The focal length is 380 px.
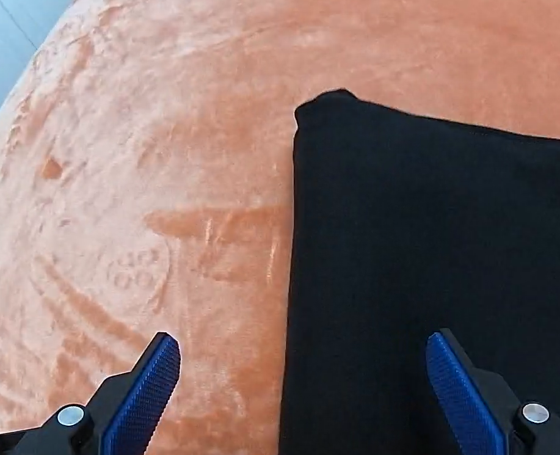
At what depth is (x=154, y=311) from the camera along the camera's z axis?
0.227 m

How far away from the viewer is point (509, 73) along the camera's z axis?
0.256 m

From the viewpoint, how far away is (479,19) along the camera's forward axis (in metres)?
0.291

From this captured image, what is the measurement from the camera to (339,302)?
169 mm

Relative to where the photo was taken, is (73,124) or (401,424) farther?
(73,124)

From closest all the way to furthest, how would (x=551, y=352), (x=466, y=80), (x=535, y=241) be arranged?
(x=551, y=352), (x=535, y=241), (x=466, y=80)

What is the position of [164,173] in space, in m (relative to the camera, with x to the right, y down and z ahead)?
(-0.088, -0.041, 0.277)

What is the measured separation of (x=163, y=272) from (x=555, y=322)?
23.0 cm

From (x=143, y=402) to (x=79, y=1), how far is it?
66.3cm

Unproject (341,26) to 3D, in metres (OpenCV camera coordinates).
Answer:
(0.054, -0.188, 0.315)

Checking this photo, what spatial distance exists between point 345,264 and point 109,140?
24.7 cm

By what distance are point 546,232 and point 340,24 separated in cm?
26.2

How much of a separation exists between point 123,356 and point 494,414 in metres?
0.215

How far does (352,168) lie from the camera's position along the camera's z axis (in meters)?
0.195

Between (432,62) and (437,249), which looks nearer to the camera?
(437,249)

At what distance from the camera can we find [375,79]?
0.277 metres

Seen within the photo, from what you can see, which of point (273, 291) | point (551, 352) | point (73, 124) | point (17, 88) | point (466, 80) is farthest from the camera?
point (17, 88)

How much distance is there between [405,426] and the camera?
13.8 cm

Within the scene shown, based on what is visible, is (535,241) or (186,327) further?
(186,327)

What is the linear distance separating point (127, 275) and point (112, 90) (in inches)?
8.28

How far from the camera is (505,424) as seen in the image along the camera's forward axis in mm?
67

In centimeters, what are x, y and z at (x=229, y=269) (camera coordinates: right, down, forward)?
(-3.1, 2.6, 23.0)

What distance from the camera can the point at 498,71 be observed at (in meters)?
0.259
